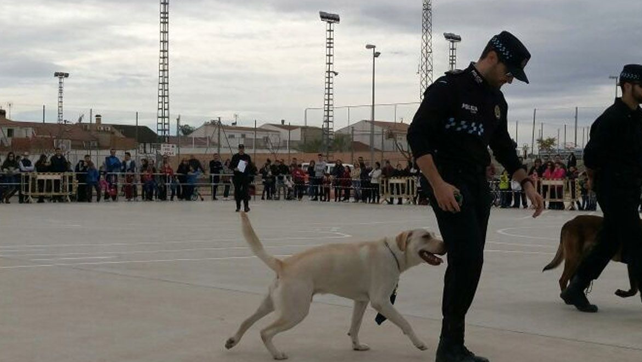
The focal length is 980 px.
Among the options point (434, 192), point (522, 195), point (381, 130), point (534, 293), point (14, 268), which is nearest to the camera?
point (434, 192)

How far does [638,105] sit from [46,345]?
474 centimetres

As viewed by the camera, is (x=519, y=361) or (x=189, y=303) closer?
(x=519, y=361)

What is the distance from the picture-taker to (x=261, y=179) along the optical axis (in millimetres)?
38065

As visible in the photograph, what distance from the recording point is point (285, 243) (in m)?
15.0

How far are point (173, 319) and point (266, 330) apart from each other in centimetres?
163

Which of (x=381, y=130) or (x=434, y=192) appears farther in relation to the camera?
(x=381, y=130)

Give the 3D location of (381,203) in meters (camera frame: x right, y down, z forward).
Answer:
(2.00, 0.76, 32.43)

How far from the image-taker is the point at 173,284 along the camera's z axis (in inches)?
362

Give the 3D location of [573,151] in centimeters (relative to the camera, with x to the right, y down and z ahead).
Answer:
(1200, -139, 4647)

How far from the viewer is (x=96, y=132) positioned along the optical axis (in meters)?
47.9

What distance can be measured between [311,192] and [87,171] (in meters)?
8.48

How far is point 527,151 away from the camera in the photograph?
46.8m

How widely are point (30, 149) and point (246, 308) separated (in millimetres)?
38515

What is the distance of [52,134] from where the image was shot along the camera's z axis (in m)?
49.8

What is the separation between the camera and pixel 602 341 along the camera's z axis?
253 inches

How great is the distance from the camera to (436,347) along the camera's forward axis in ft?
20.6

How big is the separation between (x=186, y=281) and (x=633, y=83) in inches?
177

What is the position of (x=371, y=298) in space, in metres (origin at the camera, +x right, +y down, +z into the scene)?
(0.29, 0.68, 5.67)

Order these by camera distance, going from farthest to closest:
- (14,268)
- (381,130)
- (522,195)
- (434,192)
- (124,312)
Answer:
1. (381,130)
2. (522,195)
3. (14,268)
4. (124,312)
5. (434,192)

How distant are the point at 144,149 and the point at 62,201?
1296 centimetres

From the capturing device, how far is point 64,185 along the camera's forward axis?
3097 centimetres
